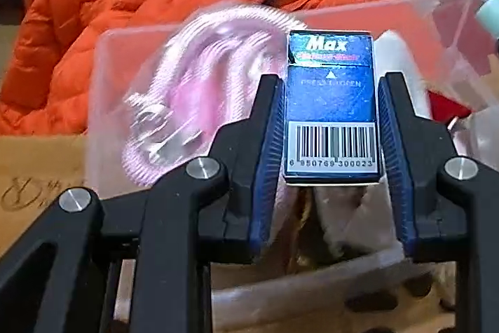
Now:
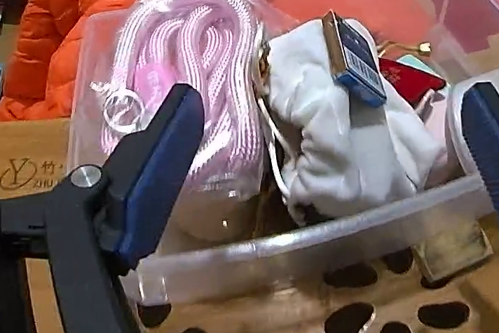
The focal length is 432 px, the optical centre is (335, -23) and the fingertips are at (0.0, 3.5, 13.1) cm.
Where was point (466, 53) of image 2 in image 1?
[479, 77]
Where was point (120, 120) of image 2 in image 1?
[150, 137]
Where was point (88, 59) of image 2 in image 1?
[107, 73]
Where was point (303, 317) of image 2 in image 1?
out of view
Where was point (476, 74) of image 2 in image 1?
[493, 103]
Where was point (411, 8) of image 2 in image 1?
[424, 31]
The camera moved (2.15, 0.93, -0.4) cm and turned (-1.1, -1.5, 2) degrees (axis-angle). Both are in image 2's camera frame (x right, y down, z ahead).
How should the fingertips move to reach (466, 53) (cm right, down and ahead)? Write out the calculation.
In image 1: (479, 77)
Lens distortion: too large to triangulate
Depth ≈ 30.1 cm
Right of the camera ≈ 9.6 cm
Down from the camera ≈ 5.5 cm
From the fingertips = (right, down, depth) − fingertips = (9.6, 5.5, 30.1) − (0.0, 3.5, 13.1) = (9.6, 2.0, 17.0) cm
Would the fingertips close on that exact spot? no
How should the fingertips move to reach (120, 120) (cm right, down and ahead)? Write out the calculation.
In image 1: (150, 137)
Lens distortion: too large to triangulate
Depth ≈ 14.9 cm
Right of the camera ≈ -8.5 cm
Down from the camera ≈ 5.7 cm
From the fingertips = (right, down, depth) − fingertips = (-8.5, 5.7, 14.9) − (0.0, 3.5, 13.1) = (-8.5, 2.2, 1.8) cm
Would the fingertips close on that exact spot? no
